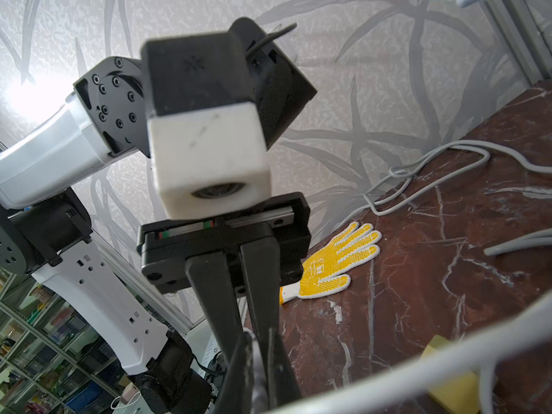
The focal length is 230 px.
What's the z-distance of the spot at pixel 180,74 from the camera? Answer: approx. 6.2 cm
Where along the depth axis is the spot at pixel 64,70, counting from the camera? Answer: approx. 51.7 cm
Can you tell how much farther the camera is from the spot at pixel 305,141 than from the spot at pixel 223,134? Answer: approx. 49.0 cm
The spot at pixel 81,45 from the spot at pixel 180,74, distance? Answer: approx. 68.1 cm
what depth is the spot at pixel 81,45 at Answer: approx. 49.9 cm
